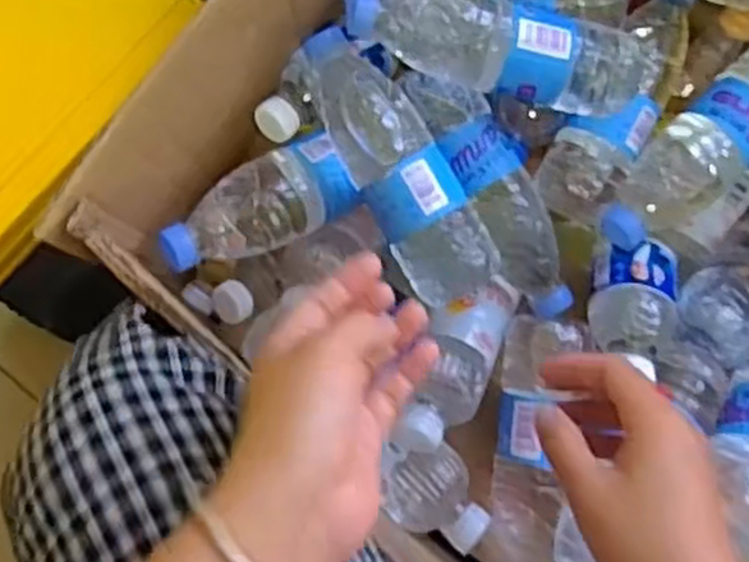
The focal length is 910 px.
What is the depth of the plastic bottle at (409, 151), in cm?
65.2
